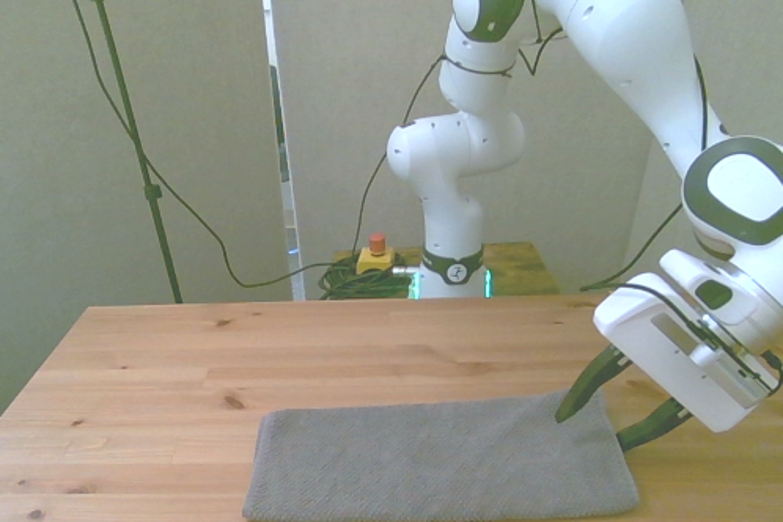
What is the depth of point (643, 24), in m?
0.623
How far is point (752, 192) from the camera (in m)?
0.544
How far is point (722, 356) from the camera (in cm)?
59.5
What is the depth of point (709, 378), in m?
0.607
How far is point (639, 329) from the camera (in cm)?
58.3
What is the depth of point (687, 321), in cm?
57.7
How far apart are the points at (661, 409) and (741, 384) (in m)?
0.078
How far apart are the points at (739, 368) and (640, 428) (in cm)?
11.3
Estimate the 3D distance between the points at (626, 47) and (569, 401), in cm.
37.3
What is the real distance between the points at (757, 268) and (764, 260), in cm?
0.9
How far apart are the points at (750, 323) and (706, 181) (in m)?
0.136
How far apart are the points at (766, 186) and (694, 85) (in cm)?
20.1
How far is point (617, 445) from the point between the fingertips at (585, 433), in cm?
4.1
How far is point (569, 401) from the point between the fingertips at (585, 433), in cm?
5.4
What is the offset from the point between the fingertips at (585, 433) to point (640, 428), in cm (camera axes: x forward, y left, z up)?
-0.5, -5.7, 0.6
